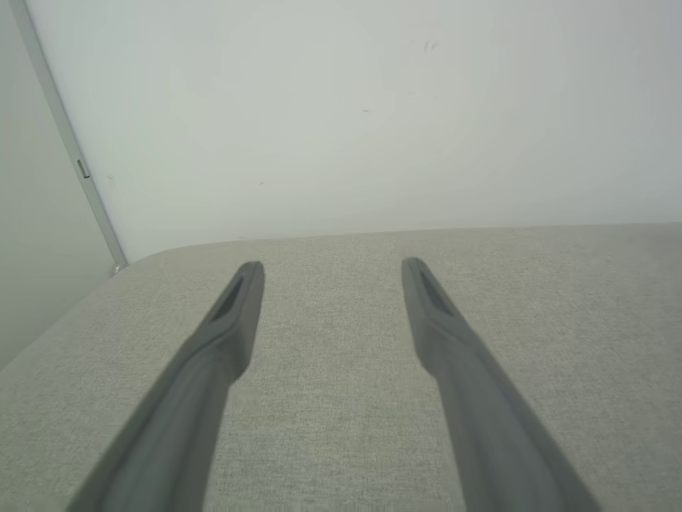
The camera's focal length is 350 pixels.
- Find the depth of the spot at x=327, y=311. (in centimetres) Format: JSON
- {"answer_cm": 34.6}
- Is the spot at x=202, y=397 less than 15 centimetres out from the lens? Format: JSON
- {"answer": true}
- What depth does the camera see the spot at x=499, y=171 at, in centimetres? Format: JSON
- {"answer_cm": 63.1}
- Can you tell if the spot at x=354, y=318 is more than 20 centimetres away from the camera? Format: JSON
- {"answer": true}
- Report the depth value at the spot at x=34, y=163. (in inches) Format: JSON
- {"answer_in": 23.5}
